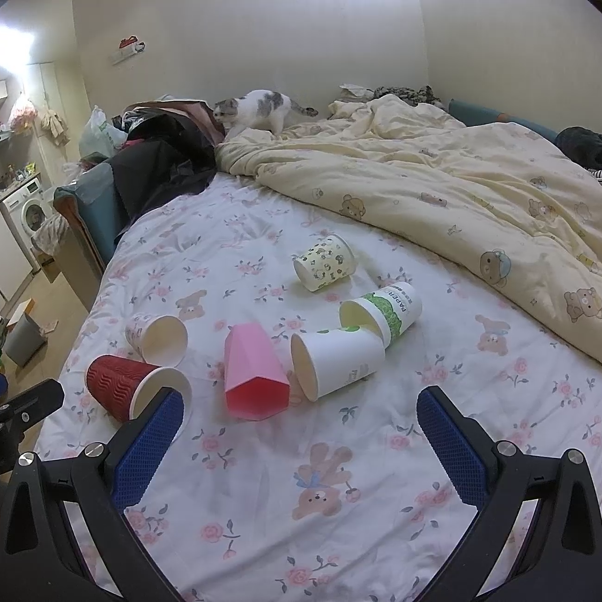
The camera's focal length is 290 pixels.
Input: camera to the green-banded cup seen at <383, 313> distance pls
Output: ~29.2 cm
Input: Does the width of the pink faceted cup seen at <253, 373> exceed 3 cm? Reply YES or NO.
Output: YES
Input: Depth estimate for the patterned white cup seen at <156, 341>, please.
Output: ~31.5 cm
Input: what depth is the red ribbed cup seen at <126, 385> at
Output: ~23.0 cm
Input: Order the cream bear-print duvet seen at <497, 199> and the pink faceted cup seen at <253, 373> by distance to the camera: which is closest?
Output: the pink faceted cup
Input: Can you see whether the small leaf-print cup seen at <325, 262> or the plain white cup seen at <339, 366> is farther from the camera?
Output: the small leaf-print cup
